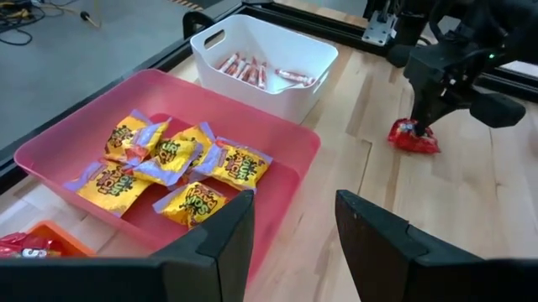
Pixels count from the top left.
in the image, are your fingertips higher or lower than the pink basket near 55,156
lower
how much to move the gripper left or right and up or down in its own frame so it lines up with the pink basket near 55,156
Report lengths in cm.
24.1 cm left / 4.5 cm down
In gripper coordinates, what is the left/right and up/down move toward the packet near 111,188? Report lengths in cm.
18.6 cm left / 8.2 cm down
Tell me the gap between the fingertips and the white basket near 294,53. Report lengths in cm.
39.6 cm
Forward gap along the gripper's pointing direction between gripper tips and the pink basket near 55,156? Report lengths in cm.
17.1 cm
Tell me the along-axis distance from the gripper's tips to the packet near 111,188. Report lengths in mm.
168 mm
